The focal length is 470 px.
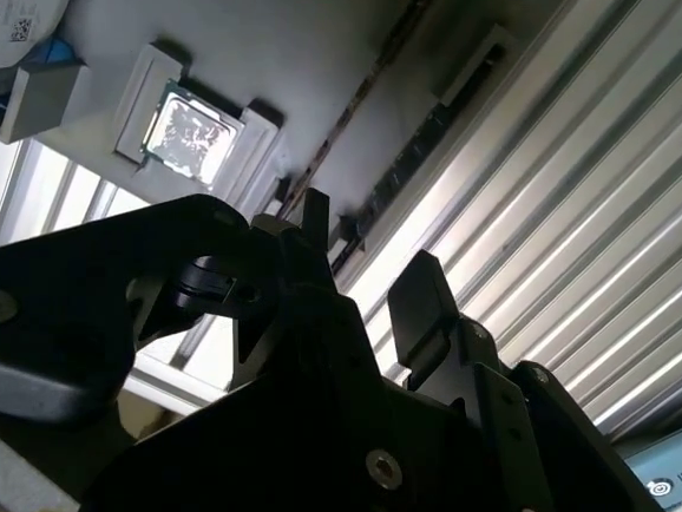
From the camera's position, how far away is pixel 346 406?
0.069 meters

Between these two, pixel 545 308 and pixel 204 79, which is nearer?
pixel 204 79

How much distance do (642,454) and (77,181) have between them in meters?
0.371

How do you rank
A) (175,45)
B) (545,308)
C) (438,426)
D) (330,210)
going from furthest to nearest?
(545,308)
(330,210)
(175,45)
(438,426)

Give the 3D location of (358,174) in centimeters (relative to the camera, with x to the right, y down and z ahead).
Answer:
(0.8, -4.0, 22.7)

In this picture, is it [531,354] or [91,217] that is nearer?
[91,217]

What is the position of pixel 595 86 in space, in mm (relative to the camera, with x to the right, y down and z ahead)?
(118, -79, 213)

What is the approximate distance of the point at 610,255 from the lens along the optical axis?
253 mm

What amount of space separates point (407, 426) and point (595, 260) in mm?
219

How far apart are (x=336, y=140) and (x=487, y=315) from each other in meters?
0.137

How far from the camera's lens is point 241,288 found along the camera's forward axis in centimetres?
10.1

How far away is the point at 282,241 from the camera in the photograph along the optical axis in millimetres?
112

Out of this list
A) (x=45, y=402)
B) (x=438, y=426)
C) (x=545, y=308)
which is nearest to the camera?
(x=45, y=402)

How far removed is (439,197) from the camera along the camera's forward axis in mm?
241

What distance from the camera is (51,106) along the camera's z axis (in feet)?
0.669

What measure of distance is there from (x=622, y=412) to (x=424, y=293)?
0.839 ft

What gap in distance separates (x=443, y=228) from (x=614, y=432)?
0.204 metres

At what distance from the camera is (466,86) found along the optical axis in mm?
188

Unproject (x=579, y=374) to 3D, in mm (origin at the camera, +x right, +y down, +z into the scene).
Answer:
(153, 76, 294)

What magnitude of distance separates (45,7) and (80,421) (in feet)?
0.603

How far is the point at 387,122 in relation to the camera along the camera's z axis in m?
0.215

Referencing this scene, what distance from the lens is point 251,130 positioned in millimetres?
211

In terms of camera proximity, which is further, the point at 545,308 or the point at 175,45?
the point at 545,308
